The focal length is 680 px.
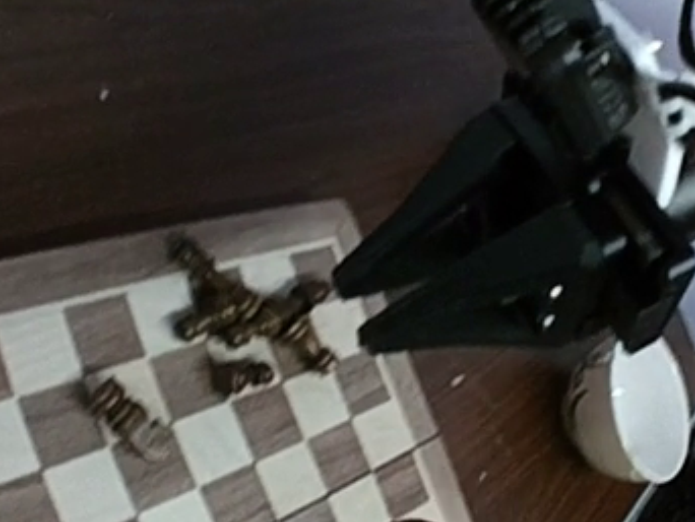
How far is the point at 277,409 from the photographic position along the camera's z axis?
314mm

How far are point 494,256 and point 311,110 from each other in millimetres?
248

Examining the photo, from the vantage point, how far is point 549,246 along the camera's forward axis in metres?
0.201

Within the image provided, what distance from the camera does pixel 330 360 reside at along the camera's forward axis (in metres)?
0.331

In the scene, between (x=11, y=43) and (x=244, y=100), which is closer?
(x=11, y=43)

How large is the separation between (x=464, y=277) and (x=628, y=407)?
0.345 m

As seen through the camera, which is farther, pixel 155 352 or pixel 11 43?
pixel 11 43

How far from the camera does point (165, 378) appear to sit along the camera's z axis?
286 millimetres

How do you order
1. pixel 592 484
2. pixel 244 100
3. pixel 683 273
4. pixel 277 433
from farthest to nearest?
pixel 592 484 → pixel 244 100 → pixel 277 433 → pixel 683 273

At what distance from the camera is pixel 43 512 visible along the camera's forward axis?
234 millimetres

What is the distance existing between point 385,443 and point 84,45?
265 mm

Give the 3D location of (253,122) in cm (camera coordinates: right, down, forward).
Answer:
(-5.6, -8.1, 39.5)

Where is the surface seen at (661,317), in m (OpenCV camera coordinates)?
(0.103, 0.018, 0.209)

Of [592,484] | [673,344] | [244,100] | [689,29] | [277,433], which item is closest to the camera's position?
[689,29]

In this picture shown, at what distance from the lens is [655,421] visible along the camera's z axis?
0.482 m

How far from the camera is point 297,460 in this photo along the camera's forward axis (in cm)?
31.1

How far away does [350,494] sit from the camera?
32.2 centimetres

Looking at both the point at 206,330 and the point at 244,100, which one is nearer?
the point at 206,330

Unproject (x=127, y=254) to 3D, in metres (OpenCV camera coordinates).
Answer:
(-0.098, -0.003, 0.294)

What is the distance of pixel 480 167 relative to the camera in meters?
0.222

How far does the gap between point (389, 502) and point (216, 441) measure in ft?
0.329

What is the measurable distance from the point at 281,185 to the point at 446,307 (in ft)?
0.664

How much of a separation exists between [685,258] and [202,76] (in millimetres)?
288
